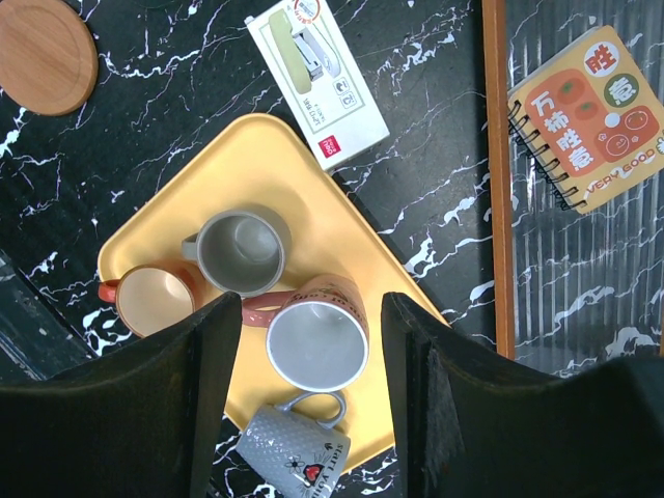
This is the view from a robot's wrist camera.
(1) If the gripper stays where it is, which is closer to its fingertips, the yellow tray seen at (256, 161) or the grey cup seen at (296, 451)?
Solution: The yellow tray.
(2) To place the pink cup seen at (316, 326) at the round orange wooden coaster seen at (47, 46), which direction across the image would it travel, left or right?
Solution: Left.
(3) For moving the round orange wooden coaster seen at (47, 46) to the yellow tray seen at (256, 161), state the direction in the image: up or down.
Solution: Down.
